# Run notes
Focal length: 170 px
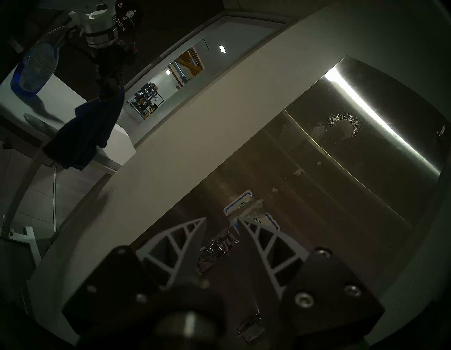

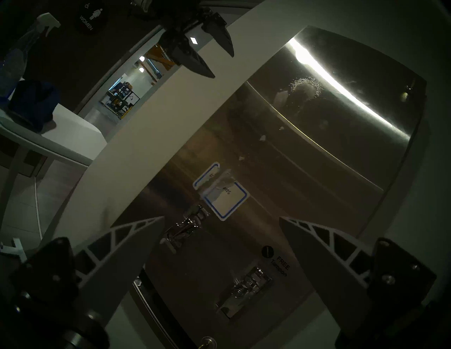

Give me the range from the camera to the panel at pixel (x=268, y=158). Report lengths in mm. Approximately 263 mm.
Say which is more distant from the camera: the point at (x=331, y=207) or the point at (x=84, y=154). The point at (x=84, y=154).
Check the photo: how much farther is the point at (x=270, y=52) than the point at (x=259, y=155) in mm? Approximately 150 mm.
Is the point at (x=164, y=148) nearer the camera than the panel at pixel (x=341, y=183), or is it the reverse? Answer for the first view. The panel at pixel (x=341, y=183).
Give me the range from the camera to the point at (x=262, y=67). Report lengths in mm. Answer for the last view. Approximately 334 mm.
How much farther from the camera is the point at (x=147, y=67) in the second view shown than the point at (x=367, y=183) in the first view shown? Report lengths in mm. 3486 mm.
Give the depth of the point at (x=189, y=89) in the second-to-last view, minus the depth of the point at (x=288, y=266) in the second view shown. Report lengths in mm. 3455 mm.
